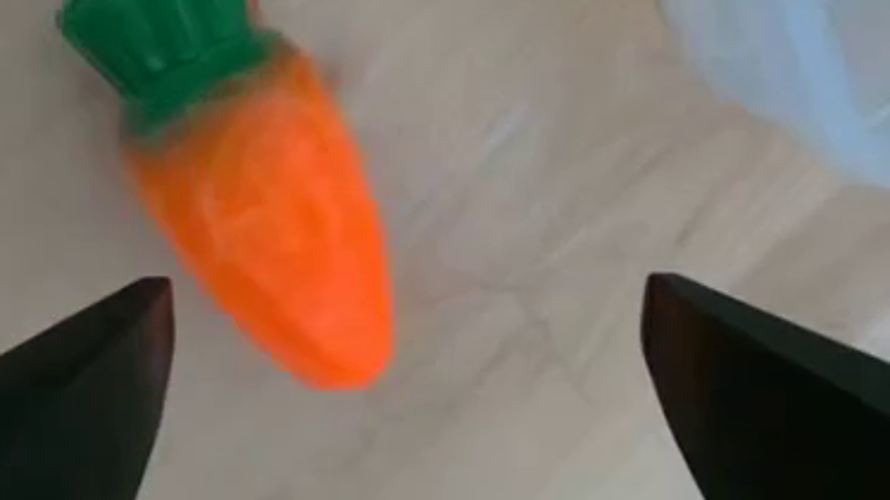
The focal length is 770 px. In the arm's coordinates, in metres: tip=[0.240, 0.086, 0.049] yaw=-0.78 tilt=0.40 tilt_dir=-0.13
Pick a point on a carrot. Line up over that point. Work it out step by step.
Carrot: pixel (241, 146)
Where the gripper would land: (333, 255)
Error right in the picture: about -0.017 m
Error up in the picture: about 0.020 m
Picture right, in the arm's axes = (cos(yaw), sin(yaw)) = (cos(-0.78), sin(-0.78)) = (0.711, -0.703)
Picture up, in the arm's axes = (-sin(yaw), cos(yaw)) = (0.703, 0.711)
Move = error right * picture right + error up * picture up = -0.017 * (0.711, -0.703) + 0.020 * (0.703, 0.711) = (0.002, 0.026) m
Target = tip + move = (0.240, 0.086) + (0.002, 0.026) = (0.242, 0.112) m
Distance to move = sqrt(0.002^2 + 0.026^2) = 0.026 m
Lined up to begin with (within 0.02 m)? 0.026 >= 0.02, so no
